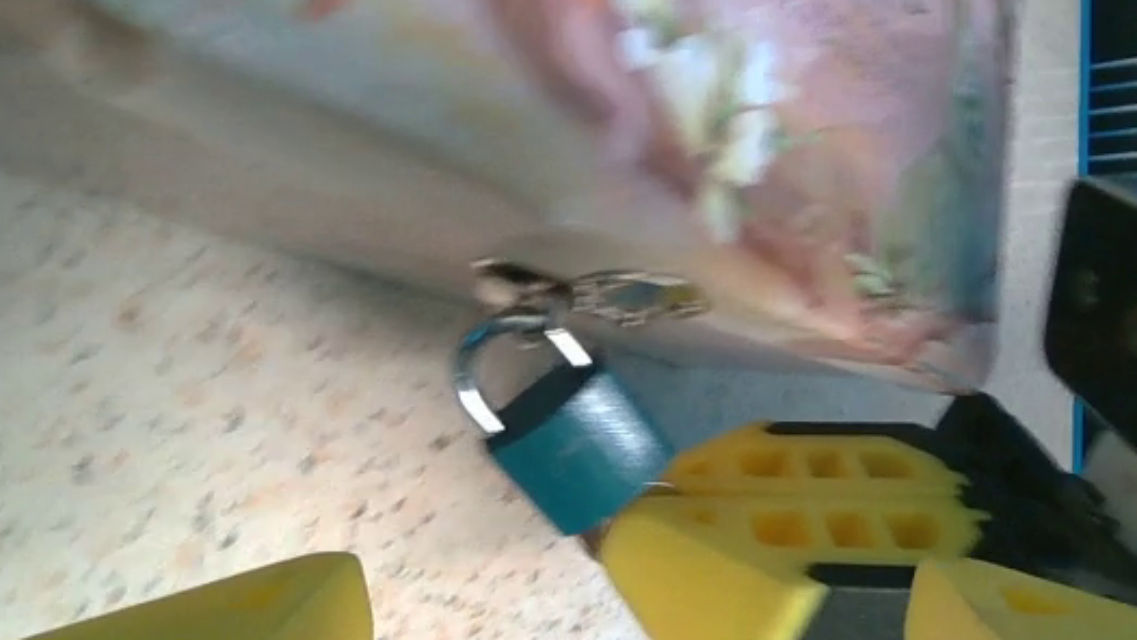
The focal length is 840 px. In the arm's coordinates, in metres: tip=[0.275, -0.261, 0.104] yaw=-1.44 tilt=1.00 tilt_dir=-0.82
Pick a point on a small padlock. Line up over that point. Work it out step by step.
Small padlock: pixel (573, 437)
Going straight down, the gripper lands at: (245, 494)
Error right in the picture ~ 0.025 m
Error up in the picture ~ 0.012 m
Picture right, in the arm's axes = (cos(yaw), sin(yaw)) = (cos(-1.44), sin(-1.44)) = (0.130, -0.991)
Picture up, in the arm's axes = (-sin(yaw), cos(yaw)) = (0.991, 0.130)
Move = error right * picture right + error up * picture up = 0.025 * (0.130, -0.991) + 0.012 * (0.991, 0.130) = (0.015, -0.023) m
Target = tip + move = (0.275, -0.261) + (0.015, -0.023) = (0.290, -0.284) m
Distance to move = sqrt(0.015**2 + (-0.023)**2) = 0.027 m
Lined up before the move (within 0.02 m)? 0.027 >= 0.02, so no
